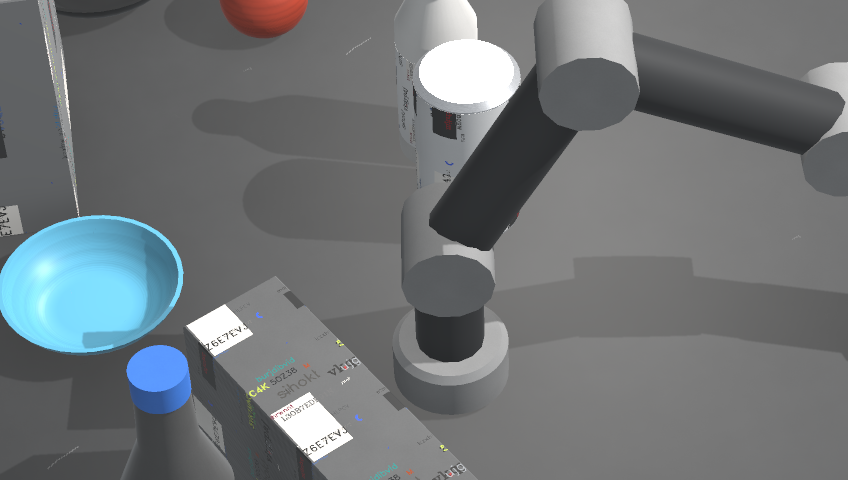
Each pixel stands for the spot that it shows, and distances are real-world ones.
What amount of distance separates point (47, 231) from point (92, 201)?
6.1 centimetres

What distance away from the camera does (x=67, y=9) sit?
1.699m

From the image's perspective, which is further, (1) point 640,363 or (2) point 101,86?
(2) point 101,86

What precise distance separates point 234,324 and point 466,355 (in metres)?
0.178

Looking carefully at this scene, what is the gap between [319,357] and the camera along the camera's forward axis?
1.321 metres

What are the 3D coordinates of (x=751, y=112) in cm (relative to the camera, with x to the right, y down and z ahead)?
(18.0, -7.0, 135.9)

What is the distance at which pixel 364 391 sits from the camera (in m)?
1.303

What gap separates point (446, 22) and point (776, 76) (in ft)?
0.815

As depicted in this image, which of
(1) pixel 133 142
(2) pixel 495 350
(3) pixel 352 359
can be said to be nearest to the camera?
(3) pixel 352 359

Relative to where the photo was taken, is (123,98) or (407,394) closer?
(407,394)

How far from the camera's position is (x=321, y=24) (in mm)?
1725

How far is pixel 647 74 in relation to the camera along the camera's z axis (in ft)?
4.307

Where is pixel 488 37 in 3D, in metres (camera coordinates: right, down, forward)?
(0.045, -0.140, 1.710)

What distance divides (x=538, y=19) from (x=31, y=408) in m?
0.409

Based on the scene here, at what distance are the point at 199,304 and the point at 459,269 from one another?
0.225 metres

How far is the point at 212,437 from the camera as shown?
138.8 cm

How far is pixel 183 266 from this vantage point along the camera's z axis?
156.9 centimetres

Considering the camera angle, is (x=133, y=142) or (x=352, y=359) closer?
(x=352, y=359)

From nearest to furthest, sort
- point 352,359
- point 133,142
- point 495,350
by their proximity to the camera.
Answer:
point 352,359, point 495,350, point 133,142

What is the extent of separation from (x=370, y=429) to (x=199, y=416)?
0.470 feet

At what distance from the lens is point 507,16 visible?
5.658 ft

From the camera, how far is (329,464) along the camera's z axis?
1270 millimetres

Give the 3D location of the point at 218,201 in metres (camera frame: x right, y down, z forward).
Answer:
(-0.134, -0.025, 1.608)
